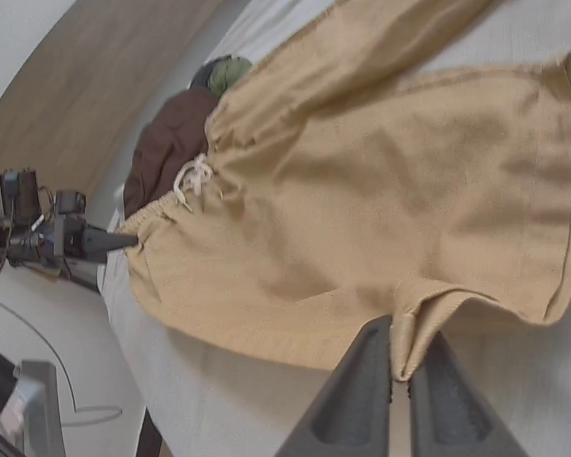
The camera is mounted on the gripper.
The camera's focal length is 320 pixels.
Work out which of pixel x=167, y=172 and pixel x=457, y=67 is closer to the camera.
Pixel x=457, y=67 is the nearer one.
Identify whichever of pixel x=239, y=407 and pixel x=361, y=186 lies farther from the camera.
It's pixel x=239, y=407.
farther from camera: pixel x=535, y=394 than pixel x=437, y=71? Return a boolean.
false
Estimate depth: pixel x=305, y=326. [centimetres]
20.0 cm from the camera.
